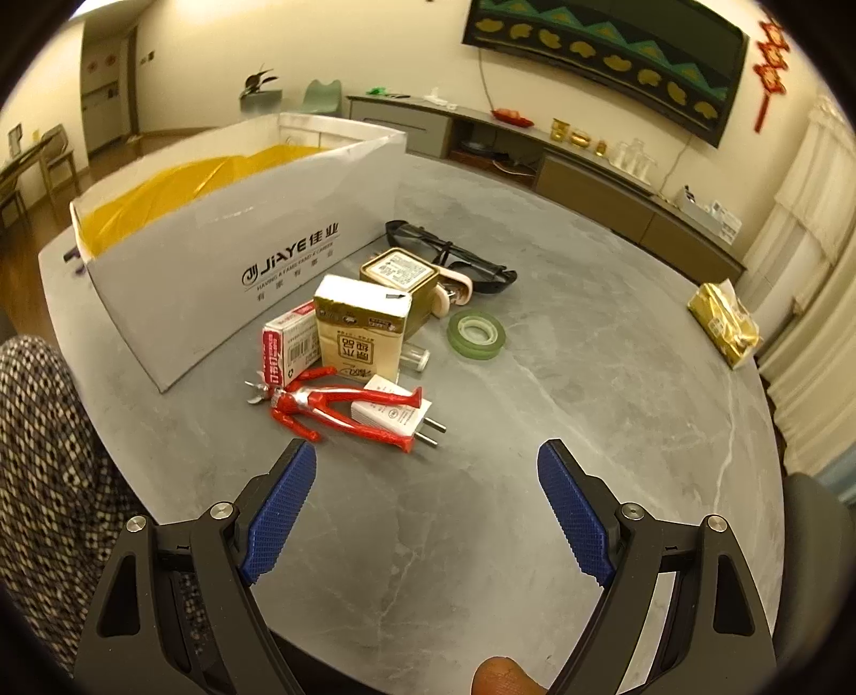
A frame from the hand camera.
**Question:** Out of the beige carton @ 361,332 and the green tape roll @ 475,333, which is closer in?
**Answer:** The beige carton.

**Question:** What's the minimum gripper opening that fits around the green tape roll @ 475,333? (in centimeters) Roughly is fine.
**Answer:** 5 cm.

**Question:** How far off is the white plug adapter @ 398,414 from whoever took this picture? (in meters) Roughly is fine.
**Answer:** 0.20 m.

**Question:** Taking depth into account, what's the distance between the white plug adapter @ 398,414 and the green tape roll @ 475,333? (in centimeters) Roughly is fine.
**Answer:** 12 cm.

